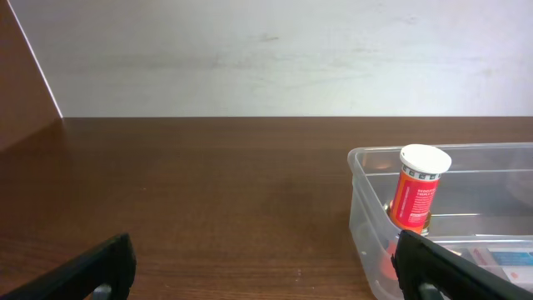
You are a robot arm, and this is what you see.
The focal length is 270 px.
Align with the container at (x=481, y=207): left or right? right
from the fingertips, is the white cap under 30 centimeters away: Yes
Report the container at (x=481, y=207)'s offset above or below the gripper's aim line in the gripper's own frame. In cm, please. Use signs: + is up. -13.6
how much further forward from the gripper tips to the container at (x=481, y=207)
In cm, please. 19.7
